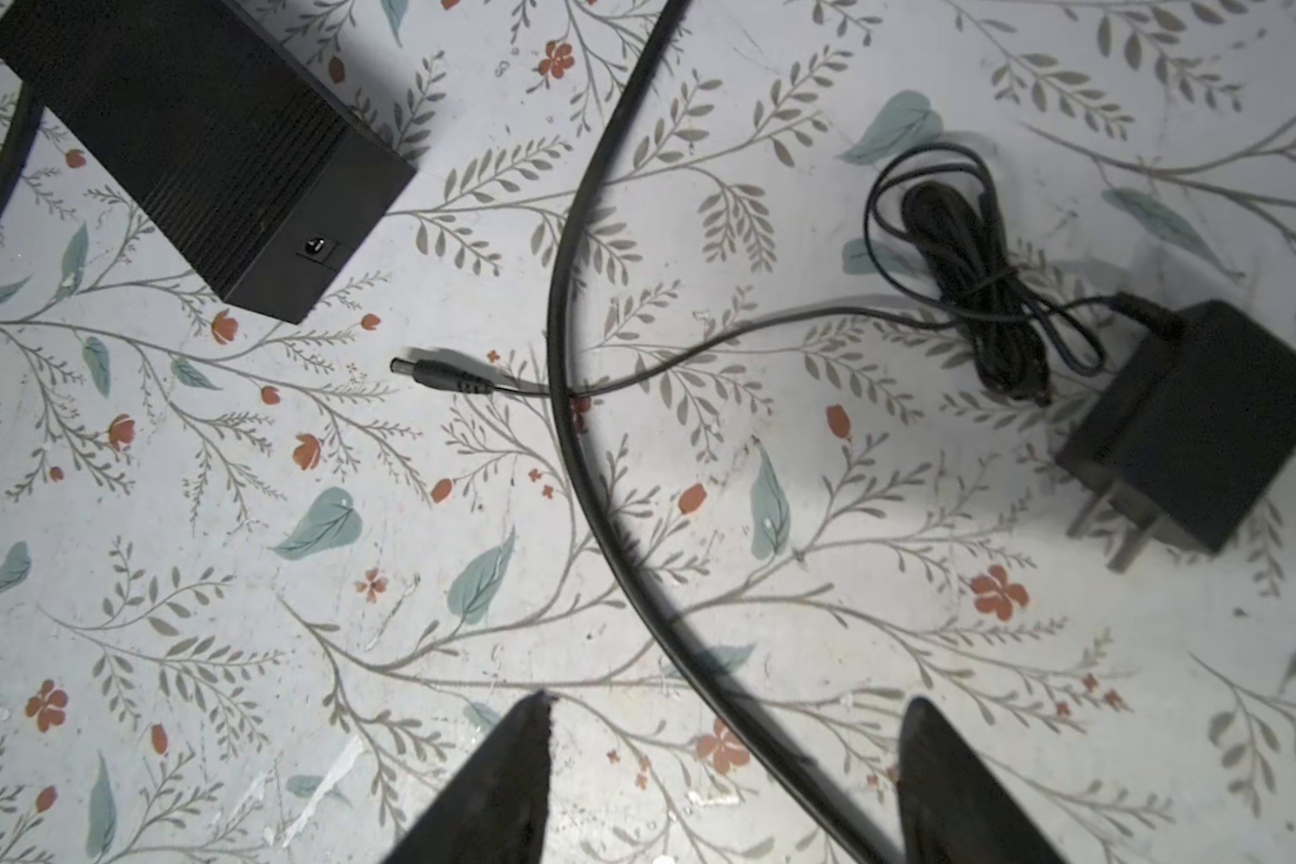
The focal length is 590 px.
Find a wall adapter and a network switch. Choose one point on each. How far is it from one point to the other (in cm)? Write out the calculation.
Wall adapter: at (1204, 428), depth ≈ 14.0 cm
Network switch: at (190, 102), depth ≈ 19.1 cm
Offset across the image ≈ 30.6 cm
Depth offset = 19.1 - 14.0 = 5.1 cm
Total distance = √(offset across the image² + depth offset²) = √(30.6² + 5.1²) = 31.0 cm
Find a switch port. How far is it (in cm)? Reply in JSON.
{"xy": [314, 248], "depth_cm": 19.5}
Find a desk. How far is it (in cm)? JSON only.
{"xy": [190, 609], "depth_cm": 20.4}
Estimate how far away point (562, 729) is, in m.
0.182
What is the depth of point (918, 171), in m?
0.168
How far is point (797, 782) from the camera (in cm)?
16.6
